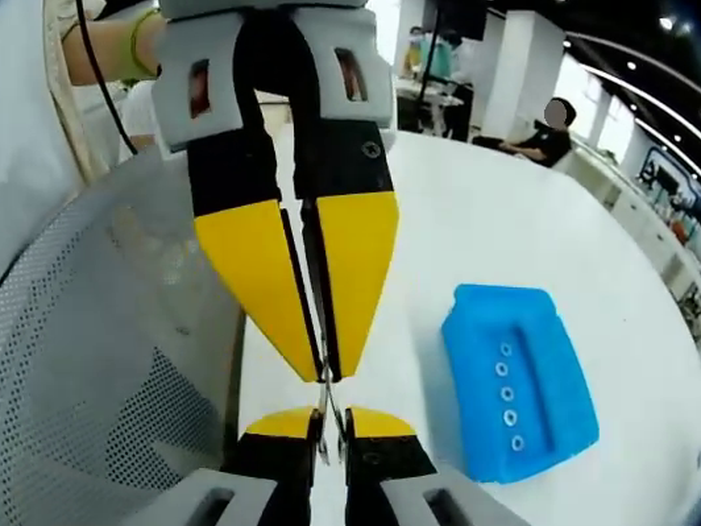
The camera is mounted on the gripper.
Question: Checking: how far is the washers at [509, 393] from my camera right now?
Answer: 20.8 cm.

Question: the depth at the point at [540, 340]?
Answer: 23.1 cm.

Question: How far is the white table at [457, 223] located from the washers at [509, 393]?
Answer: 26.5 cm.

